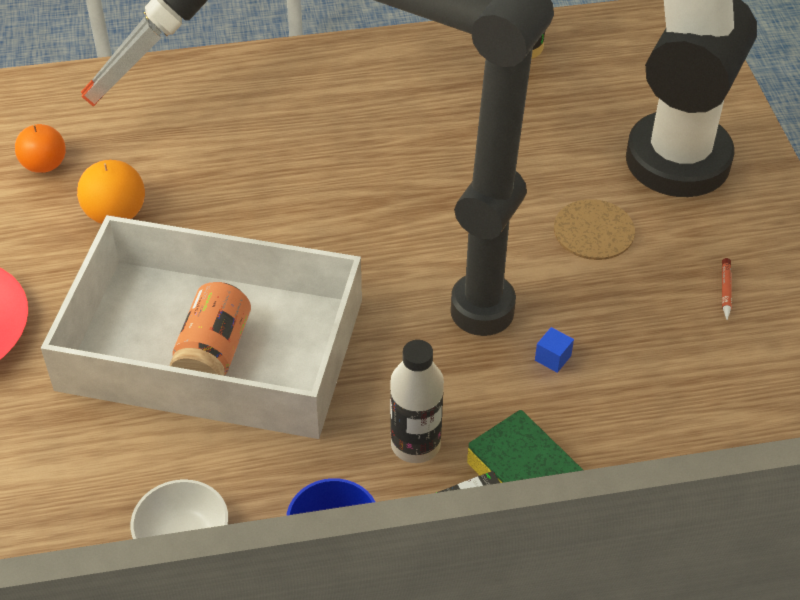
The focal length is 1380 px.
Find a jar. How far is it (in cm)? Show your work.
Position in the image: (212, 329)
Opposite edges: (186, 320), (239, 340)
Apparent span = √((239 - 186)² + (340 - 320)²) = 57 px
Actual span ≈ 6.2 cm
Distance from the camera = focal length · actual span / apparent span = 1380 · 6.2 / 57 = 150.1 cm
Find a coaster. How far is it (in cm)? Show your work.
Position in the image: (594, 229)
Opposite edges: (554, 229), (634, 229)
Apparent span = 634 - 554 = 80 px
Actual span ≈ 9.7 cm
Distance from the camera = focal length · actual span / apparent span = 1380 · 9.7 / 80 = 167.3 cm
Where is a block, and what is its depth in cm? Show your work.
Position in the image: (554, 349)
Opposite edges: (545, 365), (562, 333)
Apparent span = √((562 - 545)² + (365 - 333)²) = 36 px
Actual span ≈ 4.0 cm
Distance from the camera = focal length · actual span / apparent span = 1380 · 4.0 / 36 = 153.3 cm
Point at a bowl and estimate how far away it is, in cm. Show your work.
Position in the image: (178, 509)
Opposite edges: (133, 512), (222, 499)
Apparent span = √((222 - 133)² + (512 - 499)²) = 90 px
Actual span ≈ 8.9 cm
Distance from the camera = focal length · actual span / apparent span = 1380 · 8.9 / 90 = 136.5 cm
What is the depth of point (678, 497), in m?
0.892
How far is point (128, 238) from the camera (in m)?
1.592
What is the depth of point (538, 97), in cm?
183.0
